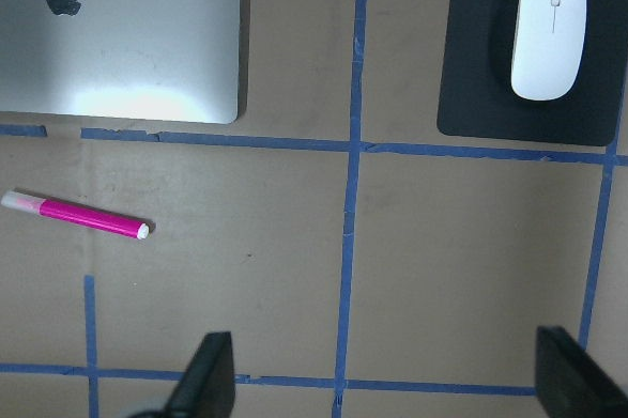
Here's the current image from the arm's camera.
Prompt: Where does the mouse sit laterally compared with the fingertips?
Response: 16.1 centimeters right

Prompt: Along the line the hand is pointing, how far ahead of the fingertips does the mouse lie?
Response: 27.7 centimeters

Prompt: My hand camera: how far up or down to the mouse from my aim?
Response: 16.2 centimeters up

